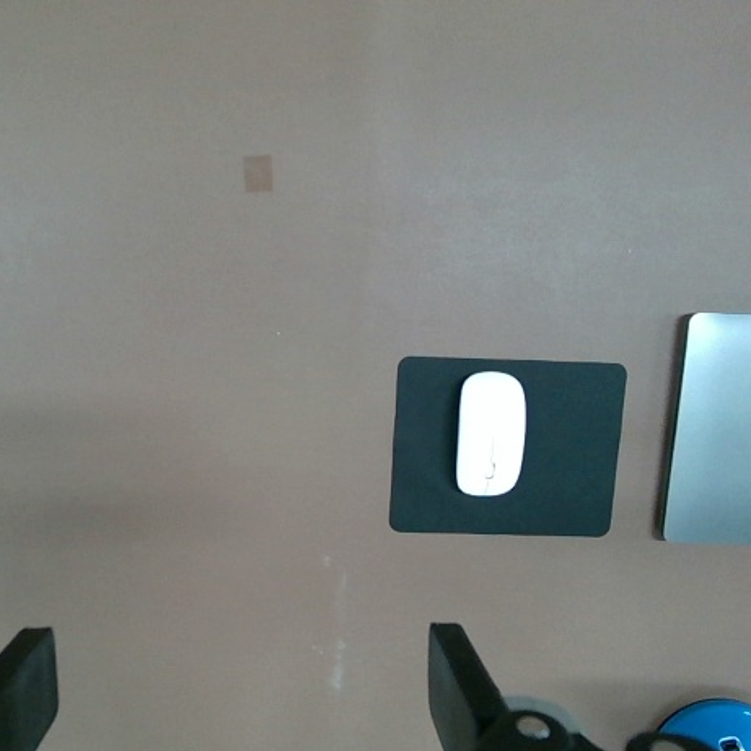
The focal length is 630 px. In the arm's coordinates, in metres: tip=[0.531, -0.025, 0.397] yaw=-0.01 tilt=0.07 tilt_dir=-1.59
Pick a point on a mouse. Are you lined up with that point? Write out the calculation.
Mouse: pixel (492, 411)
Going straight down, the gripper lands at: (274, 397)
Gap right in the image ≈ 0.191 m
Gap up in the image ≈ -0.014 m
Image right, in the arm's axes = (cos(yaw), sin(yaw)) = (cos(-0.01), sin(-0.01)) = (1.000, -0.010)
Image up, in the arm's axes = (-sin(yaw), cos(yaw)) = (0.010, 1.000)
Move = gap right × image right + gap up × image up = 0.191 × (1.000, -0.010) + (-0.014) × (0.010, 1.000) = (0.191, -0.016) m
New position = tip + move = (0.531, -0.025) + (0.191, -0.016) = (0.722, -0.041) m
Length of the move = √(0.191² + (-0.016)²) = 0.192 m
Lined up (within 0.02 m)? 0.192 ≥ 0.02, so no
